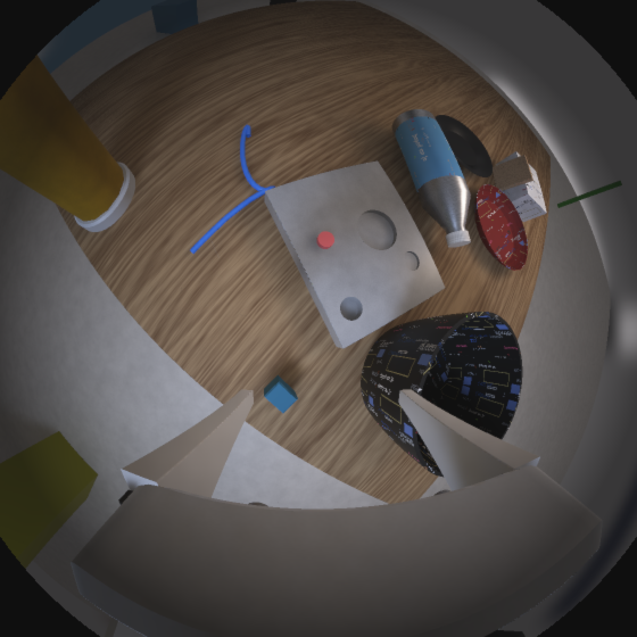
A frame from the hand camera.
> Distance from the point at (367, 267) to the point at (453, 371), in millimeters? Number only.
169
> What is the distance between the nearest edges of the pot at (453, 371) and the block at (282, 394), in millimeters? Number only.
66
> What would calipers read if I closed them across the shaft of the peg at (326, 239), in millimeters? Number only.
16
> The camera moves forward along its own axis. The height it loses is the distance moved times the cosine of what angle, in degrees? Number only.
12
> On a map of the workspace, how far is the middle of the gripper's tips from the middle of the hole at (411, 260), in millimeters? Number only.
158
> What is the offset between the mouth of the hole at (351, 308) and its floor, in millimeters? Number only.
12
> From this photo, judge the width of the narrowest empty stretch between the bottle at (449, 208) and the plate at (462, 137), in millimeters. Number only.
33
